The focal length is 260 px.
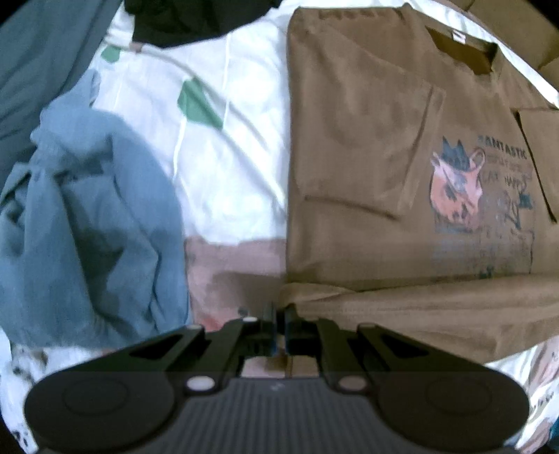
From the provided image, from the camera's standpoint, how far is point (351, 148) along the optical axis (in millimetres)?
215

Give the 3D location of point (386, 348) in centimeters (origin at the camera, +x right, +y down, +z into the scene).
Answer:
(3.4, 3.6, 7.2)

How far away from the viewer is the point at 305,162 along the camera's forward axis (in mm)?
213

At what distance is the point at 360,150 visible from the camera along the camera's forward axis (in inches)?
8.45

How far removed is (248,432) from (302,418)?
1.2 cm

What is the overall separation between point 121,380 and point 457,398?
0.085 m

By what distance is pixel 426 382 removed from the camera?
0.050m

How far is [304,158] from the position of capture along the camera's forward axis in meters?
0.214

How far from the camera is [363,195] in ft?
0.694

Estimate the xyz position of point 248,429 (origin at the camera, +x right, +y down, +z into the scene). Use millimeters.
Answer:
(-6, 39, 41)

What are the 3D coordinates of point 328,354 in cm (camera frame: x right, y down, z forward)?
(1.5, 3.6, 7.2)

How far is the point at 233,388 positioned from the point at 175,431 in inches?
0.77

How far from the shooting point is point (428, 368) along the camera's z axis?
0.057 metres

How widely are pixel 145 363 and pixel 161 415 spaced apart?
2.4 centimetres

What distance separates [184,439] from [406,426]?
4.4cm

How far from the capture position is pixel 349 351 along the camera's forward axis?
74 mm

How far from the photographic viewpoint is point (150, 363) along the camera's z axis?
0.202 ft
